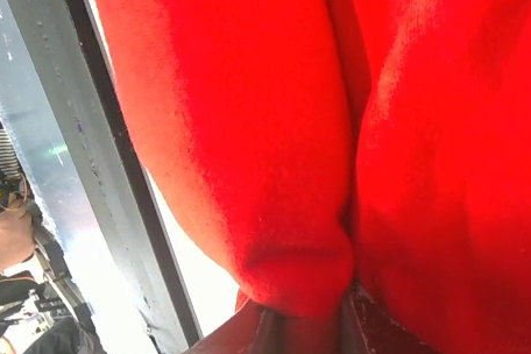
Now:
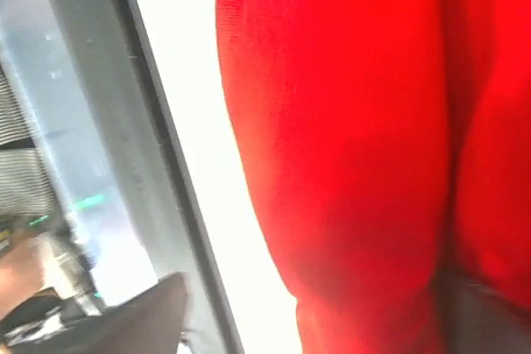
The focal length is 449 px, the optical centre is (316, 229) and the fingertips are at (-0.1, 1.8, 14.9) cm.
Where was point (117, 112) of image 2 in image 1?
[71, 100]
